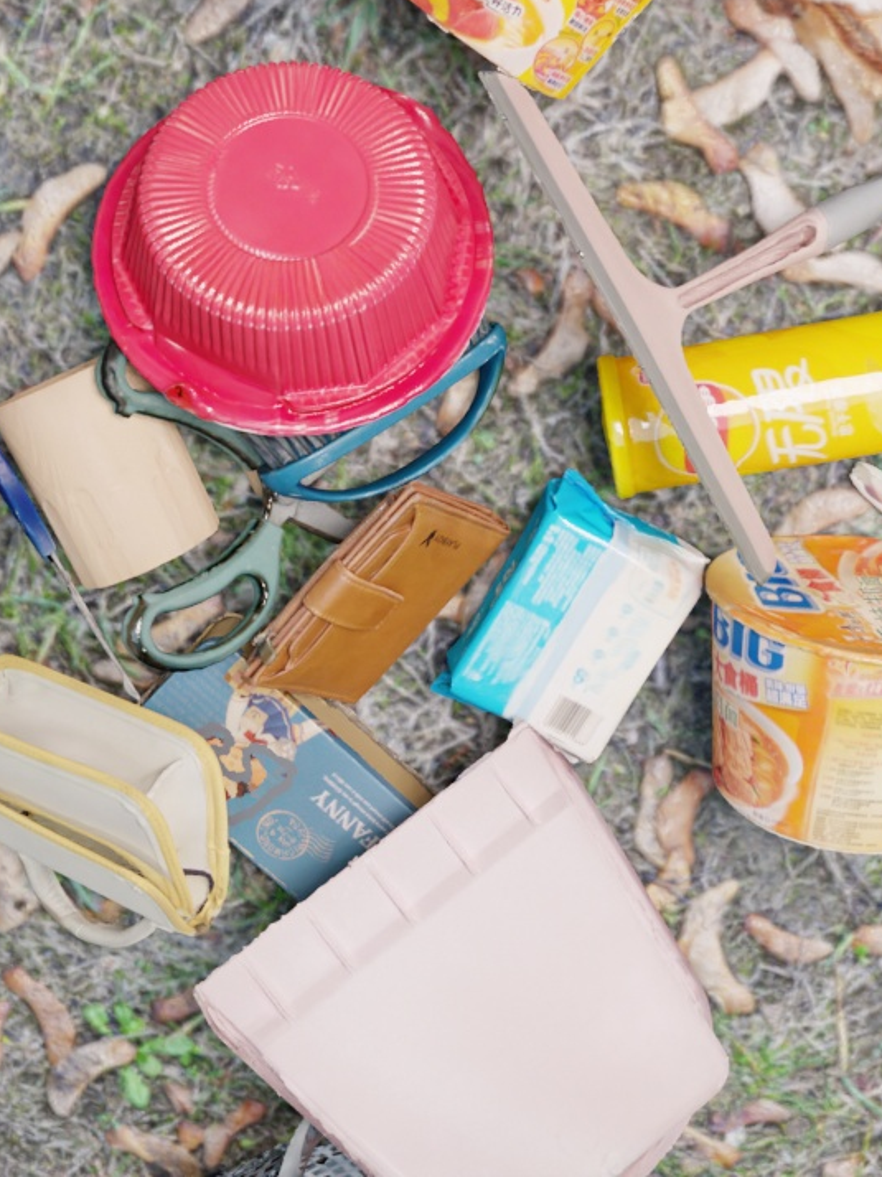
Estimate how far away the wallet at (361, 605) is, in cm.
76.7
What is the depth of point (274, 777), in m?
0.794
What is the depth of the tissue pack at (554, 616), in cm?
77.9
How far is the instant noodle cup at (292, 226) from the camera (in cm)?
69.9
